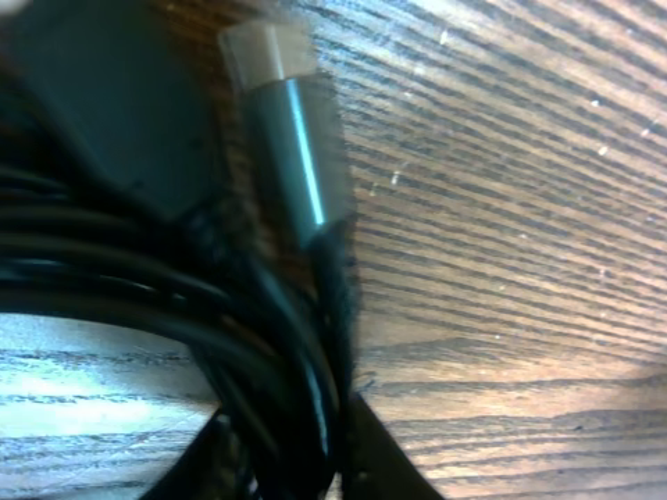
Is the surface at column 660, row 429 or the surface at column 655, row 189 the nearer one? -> The surface at column 655, row 189
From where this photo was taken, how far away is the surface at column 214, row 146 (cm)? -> Approx. 6.8 cm
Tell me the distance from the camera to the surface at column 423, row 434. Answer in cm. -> Approx. 11.5 cm
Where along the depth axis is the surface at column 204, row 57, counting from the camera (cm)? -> Approx. 6.4 cm
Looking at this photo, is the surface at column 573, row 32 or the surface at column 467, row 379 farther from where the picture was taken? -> The surface at column 467, row 379
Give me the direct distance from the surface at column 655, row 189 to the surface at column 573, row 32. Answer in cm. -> Approx. 4.2 cm
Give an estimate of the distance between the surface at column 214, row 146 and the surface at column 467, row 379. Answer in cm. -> Approx. 8.0 cm
